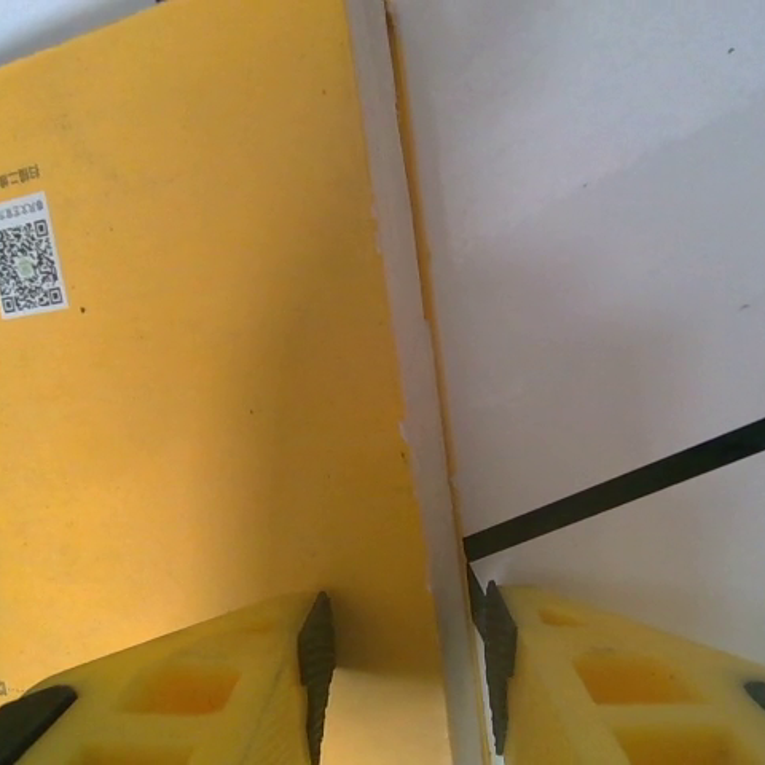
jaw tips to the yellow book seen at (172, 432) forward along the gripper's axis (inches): 0.6
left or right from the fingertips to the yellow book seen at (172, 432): left
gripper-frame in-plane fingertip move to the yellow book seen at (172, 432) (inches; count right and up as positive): [-1.4, 0.9]
